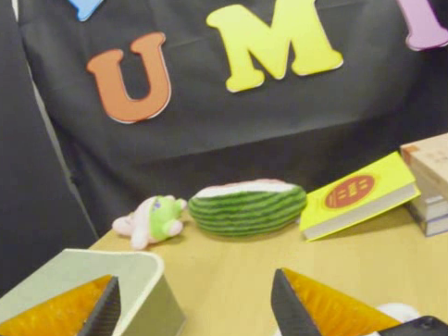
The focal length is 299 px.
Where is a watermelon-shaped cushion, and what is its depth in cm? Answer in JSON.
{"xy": [247, 206], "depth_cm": 66.0}
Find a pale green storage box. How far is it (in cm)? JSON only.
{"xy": [134, 315], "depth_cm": 33.4}
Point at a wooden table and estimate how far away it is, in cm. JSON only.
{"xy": [420, 278], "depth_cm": 35.0}
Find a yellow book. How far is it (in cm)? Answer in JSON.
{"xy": [358, 192], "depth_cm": 59.3}
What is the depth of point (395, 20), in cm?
64.1
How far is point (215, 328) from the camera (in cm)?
41.7
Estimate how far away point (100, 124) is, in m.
1.088
